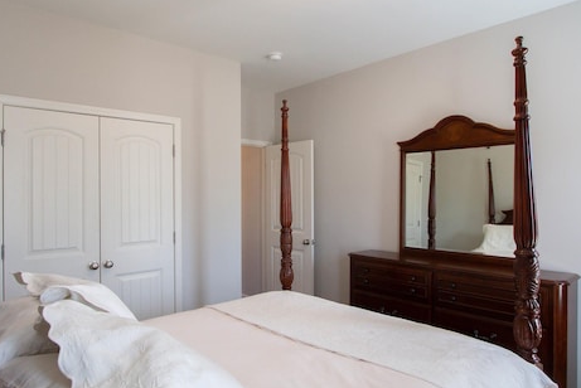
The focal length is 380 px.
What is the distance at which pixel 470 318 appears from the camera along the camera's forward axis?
2720 mm

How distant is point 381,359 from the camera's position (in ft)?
4.84

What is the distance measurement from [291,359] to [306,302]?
2.42 feet

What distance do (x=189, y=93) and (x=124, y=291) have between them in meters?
1.74

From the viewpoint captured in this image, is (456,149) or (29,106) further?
(456,149)

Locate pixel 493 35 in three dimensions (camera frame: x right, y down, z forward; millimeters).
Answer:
(1535, -1202, 2994)

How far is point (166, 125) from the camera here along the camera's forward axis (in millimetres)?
3155

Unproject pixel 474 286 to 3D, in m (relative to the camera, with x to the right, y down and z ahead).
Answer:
(1.26, 0.64, 2.70)

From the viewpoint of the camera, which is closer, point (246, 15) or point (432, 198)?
point (246, 15)

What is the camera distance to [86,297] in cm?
124

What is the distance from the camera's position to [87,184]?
2711 mm

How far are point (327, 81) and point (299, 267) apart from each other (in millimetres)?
2043

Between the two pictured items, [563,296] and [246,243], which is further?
[246,243]

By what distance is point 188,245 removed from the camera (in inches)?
129

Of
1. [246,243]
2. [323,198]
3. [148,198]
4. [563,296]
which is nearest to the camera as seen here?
[563,296]

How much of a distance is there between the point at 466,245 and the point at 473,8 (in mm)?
1731

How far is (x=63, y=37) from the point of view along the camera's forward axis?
263cm

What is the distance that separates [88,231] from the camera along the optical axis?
2715 mm

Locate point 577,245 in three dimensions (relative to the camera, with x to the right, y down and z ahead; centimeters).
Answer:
(189, 34, 263)

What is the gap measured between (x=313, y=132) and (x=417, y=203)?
1453 millimetres

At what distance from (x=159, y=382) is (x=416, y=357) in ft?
3.50

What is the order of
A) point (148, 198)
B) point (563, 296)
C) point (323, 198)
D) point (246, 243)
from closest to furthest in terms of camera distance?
point (563, 296), point (148, 198), point (323, 198), point (246, 243)

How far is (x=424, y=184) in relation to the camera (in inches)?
133
